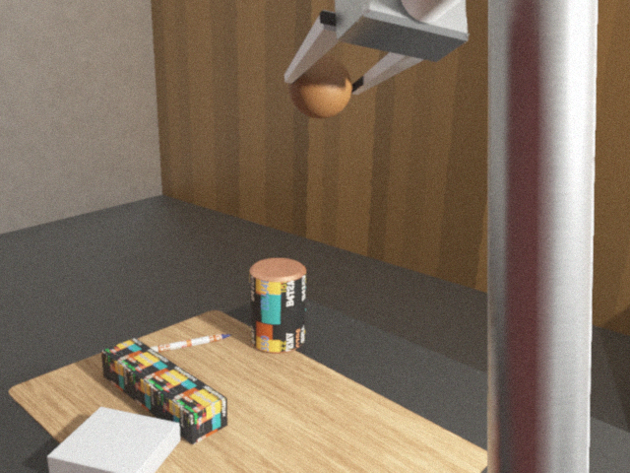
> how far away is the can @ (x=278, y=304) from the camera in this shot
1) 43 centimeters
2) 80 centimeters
2) 80 centimeters
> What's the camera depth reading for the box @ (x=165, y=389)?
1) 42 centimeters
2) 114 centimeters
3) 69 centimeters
3) 69 centimeters
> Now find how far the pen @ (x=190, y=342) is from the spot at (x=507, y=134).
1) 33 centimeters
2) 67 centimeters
2) 67 centimeters
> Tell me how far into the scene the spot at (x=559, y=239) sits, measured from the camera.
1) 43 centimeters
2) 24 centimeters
2) 24 centimeters
